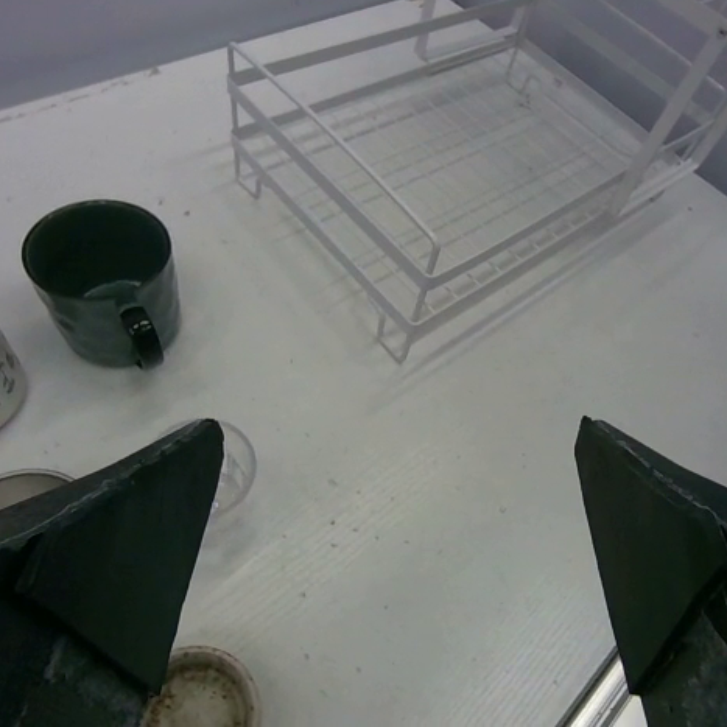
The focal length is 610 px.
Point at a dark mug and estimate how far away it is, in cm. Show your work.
Location: (97, 256)
Edges: (89, 201), (113, 364)
Span in the image = √((113 − 89)² + (364 − 201)²) = 165 px
True span ≈ 11.3 cm
Depth = focal length × true span / span in the image = 610 × 11.3 / 165 = 41.8 cm
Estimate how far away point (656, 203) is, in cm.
68.9
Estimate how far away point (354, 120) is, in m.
0.658
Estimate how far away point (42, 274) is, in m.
0.396
